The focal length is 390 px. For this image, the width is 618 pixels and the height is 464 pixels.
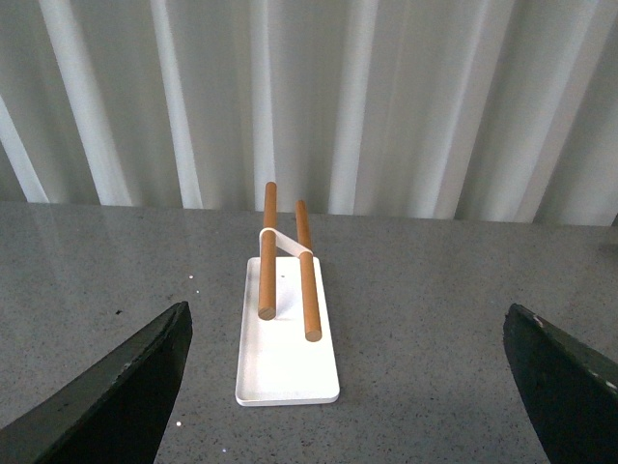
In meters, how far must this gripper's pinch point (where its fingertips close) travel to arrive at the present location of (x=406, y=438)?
0.314

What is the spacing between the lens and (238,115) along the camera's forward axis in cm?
67.6

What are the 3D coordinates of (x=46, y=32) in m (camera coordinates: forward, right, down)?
(0.600, -0.411, -0.322)

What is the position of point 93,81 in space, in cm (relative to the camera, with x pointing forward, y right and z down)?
(60.6, -34.3, -24.8)

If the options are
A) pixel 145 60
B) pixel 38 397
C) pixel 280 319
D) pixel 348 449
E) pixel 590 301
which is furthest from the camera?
pixel 145 60

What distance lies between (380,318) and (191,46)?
0.486 meters

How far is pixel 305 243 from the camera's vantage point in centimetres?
43.7

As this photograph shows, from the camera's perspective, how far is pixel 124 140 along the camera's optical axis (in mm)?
683

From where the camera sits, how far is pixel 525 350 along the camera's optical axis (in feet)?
0.298

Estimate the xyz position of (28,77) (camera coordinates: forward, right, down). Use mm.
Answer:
(632, -464, -265)

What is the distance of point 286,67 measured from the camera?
0.593 meters

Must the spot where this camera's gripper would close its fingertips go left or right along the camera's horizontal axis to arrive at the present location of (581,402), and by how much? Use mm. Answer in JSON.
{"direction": "right", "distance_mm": 45}

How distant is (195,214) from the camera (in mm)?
728

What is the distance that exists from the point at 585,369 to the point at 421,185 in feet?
2.231

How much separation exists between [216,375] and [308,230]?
19.2 centimetres

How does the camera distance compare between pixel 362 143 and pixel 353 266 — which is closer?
pixel 353 266

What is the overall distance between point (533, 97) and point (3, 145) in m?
0.913

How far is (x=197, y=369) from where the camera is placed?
1.370 ft

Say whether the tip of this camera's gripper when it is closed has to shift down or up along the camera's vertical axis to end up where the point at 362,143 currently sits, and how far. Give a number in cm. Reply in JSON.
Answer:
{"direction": "up", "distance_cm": 18.3}

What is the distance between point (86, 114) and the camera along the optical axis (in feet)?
2.083

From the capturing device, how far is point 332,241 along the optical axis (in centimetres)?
66.2

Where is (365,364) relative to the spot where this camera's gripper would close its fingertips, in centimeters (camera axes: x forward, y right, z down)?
(32.8, 5.5, 12.1)

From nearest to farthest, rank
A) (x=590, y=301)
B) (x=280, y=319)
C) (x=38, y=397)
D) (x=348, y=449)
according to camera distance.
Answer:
(x=348, y=449)
(x=38, y=397)
(x=280, y=319)
(x=590, y=301)

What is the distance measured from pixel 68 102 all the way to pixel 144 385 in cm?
75.1

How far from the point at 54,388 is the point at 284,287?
283mm

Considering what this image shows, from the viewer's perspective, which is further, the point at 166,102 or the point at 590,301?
the point at 166,102

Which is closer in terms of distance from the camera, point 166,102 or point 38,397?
point 38,397
